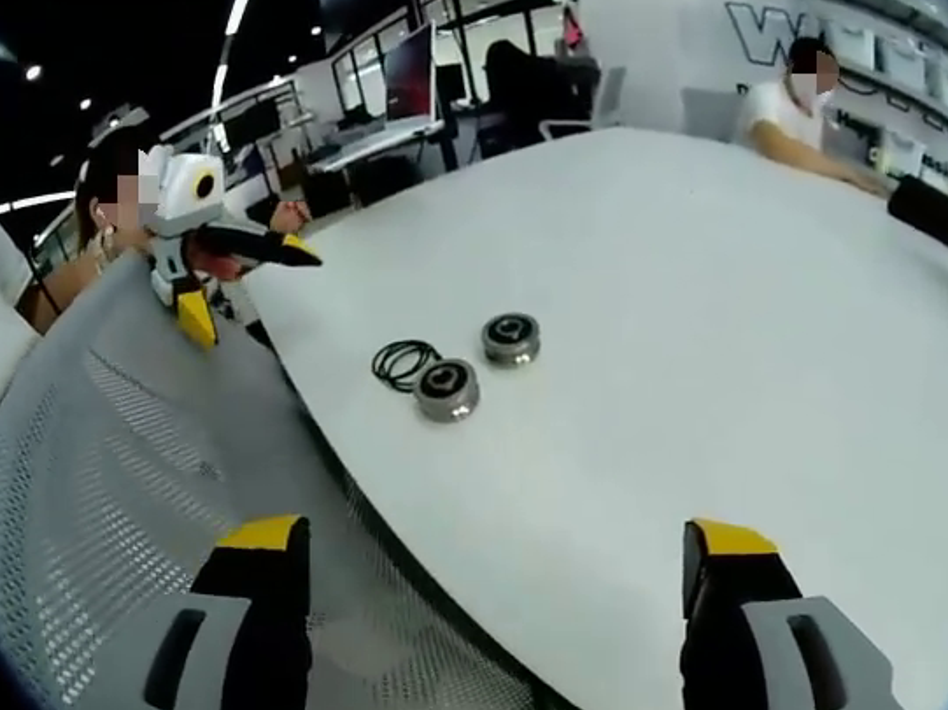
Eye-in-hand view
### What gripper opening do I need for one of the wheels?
4.1 cm.

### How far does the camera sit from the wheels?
22.6 cm.

